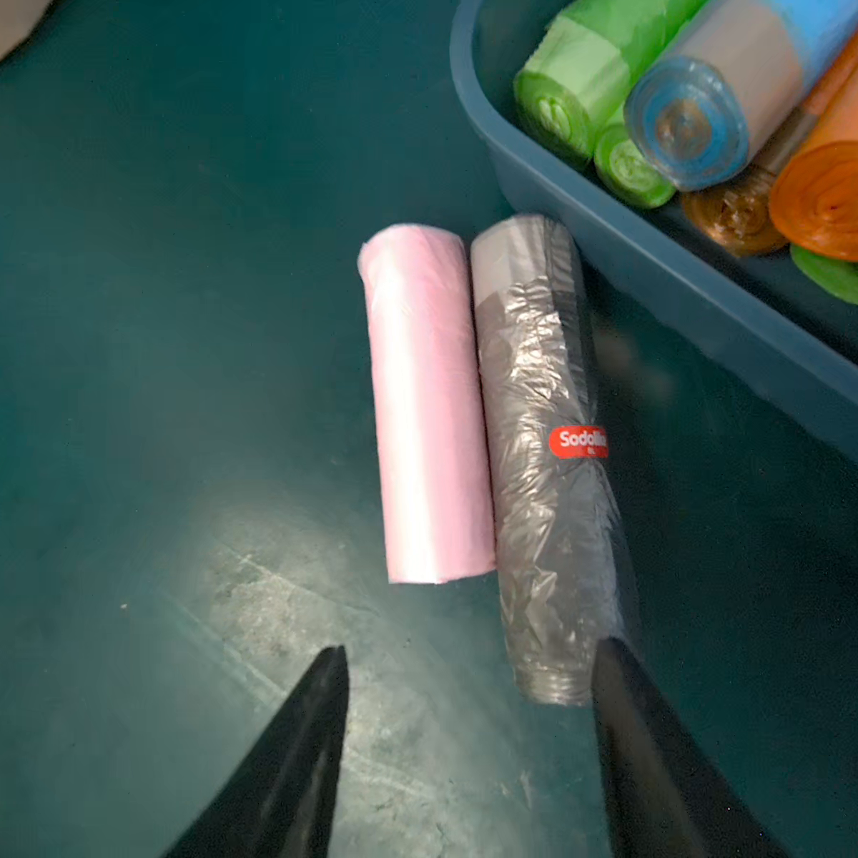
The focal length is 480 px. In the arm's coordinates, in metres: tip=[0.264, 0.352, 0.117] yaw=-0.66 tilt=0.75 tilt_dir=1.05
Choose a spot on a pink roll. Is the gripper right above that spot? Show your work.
Pink roll: pixel (427, 416)
Going straight down, the gripper lands at: (493, 623)
Error right in the picture ≈ -0.022 m
Error up in the picture ≈ 0.070 m
Picture right, in the arm's axes = (cos(yaw), sin(yaw)) = (cos(-0.66), sin(-0.66)) = (0.790, -0.613)
Picture up, in the arm's axes = (-sin(yaw), cos(yaw)) = (0.613, 0.790)
Move = error right × picture right + error up × picture up = -0.022 × (0.790, -0.613) + 0.070 × (0.613, 0.790) = (0.026, 0.069) m
Goal = tip + move = (0.264, 0.352) + (0.026, 0.069) = (0.290, 0.421) m
Distance to move = √(0.026² + 0.069²) = 0.074 m
Lined up (within 0.02 m)? 0.074 ≥ 0.02, so no
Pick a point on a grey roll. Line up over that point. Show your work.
Grey roll: pixel (552, 459)
Going straight down, the gripper lands at: (493, 623)
Error right in the picture ≈ 0.023 m
Error up in the picture ≈ 0.054 m
Picture right, in the arm's axes = (cos(yaw), sin(yaw)) = (cos(-0.66), sin(-0.66)) = (0.790, -0.613)
Picture up, in the arm's axes = (-sin(yaw), cos(yaw)) = (0.613, 0.790)
Move = error right × picture right + error up × picture up = 0.023 × (0.790, -0.613) + 0.054 × (0.613, 0.790) = (0.051, 0.029) m
Goal = tip + move = (0.264, 0.352) + (0.051, 0.029) = (0.315, 0.381) m
Distance to move = √(0.051² + 0.029²) = 0.059 m
Lined up to begin with (within 0.02 m)? 0.059 ≥ 0.02, so no
